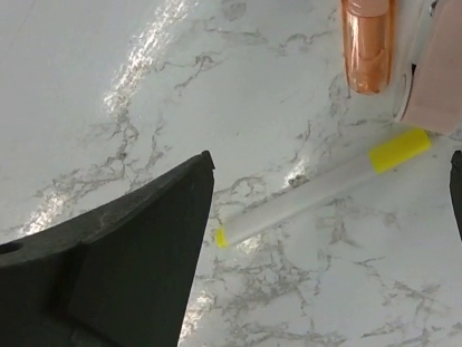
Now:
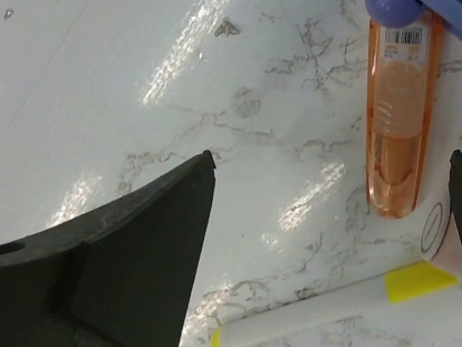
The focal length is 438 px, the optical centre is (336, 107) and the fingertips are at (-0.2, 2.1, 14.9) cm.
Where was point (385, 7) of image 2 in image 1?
out of view
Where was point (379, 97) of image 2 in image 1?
out of view
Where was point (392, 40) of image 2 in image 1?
out of view
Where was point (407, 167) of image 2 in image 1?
[379, 43]
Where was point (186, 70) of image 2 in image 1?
out of view
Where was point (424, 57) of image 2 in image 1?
out of view
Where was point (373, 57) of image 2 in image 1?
out of view
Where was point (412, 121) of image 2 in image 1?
out of view
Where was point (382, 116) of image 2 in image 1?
out of view
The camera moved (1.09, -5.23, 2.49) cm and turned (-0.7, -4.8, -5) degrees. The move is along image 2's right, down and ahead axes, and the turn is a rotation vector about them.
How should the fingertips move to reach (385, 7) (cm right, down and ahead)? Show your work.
Match in image 1: out of view, so can't triangulate
Depth ≈ 12.9 cm
Right of the camera = (x - centre x) · depth / focal length = (385 - 336) · 12.9 / 438 = 1.4 cm
Down from the camera = (y - centre y) · depth / focal length = (7 - 107) · 12.9 / 438 = -2.9 cm
Offset = (right, down, depth) - fingertips = (1.4, -2.9, 12.9) - (-0.2, 2.1, 14.9) = (1.6, -5.0, -2.0) cm
Between the fingers? no
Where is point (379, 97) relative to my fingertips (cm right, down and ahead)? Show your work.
Match in image 1: out of view, so can't triangulate
Depth ≈ 16.6 cm
Right of the camera = (x - centre x) · depth / focal length = (379 - 336) · 16.6 / 438 = 1.6 cm
Down from the camera = (y - centre y) · depth / focal length = (97 - 107) · 16.6 / 438 = -0.4 cm
Offset = (right, down, depth) - fingertips = (1.6, -0.4, 16.6) - (-0.2, 2.1, 14.9) = (1.8, -2.5, 1.7) cm
Between the fingers? no
